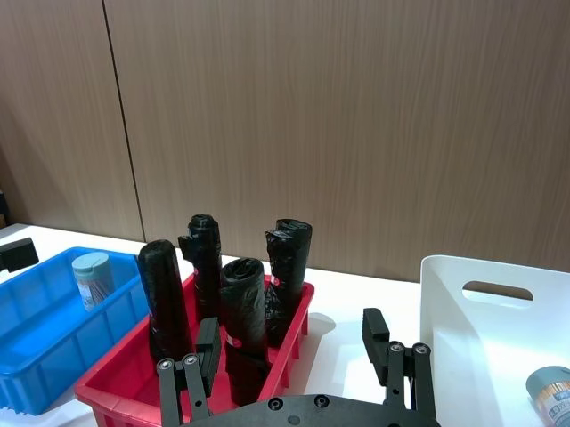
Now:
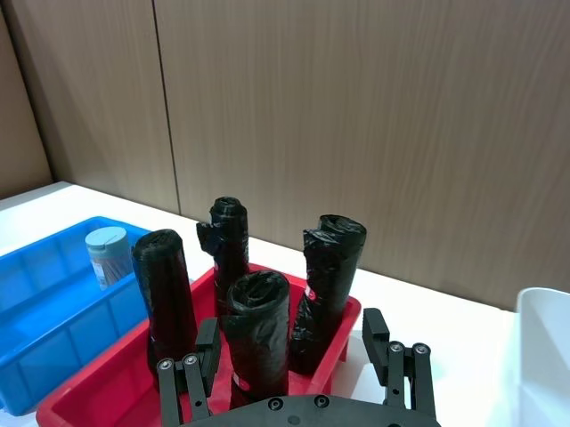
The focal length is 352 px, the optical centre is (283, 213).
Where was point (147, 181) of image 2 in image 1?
[110, 214]
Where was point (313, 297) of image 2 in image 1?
[277, 283]
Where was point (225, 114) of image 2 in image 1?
[184, 149]
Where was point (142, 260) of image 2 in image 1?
[147, 262]
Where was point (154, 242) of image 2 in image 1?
[154, 248]
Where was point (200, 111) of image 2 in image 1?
[161, 148]
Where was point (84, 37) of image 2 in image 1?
[43, 88]
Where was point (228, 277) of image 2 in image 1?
[206, 279]
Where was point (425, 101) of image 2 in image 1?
[344, 130]
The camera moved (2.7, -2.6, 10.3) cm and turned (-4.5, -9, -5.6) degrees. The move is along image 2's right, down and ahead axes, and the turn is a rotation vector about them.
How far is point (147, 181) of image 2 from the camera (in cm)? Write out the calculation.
Match in image 1: (110, 214)
Lens distortion: small
Without the rotation = (110, 214) rotated by (4.5, 9, 5.6) degrees = (176, 174)
Shift in x = 176 - 147 = 29 px
Pixels from centre = 176 - 283 = -107 px
Depth = (focal length * move right - pixels from centre * move ahead) / shift = (352 * 2.7 - (-107) * 10.3) / 29 = (950.4 - (-1102.1)) / 29 = 2052.5 / 29 = 70.8 cm
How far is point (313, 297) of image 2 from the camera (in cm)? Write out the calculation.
Match in image 1: (277, 283)
Lens distortion: small
Without the rotation = (277, 283) rotated by (4.5, 9, 5.6) degrees = (327, 257)
Shift in y = 257 - 297 = -40 px
Pixels from centre = 257 - 213 = 44 px
Depth = (focal length * move down - pixels from centre * move ahead) / shift = (352 * (-2.6) - 44 * 10.3) / (-40) = (-915.2 - 453.2) / (-40) = -1368.4 / (-40) = 34.2 cm
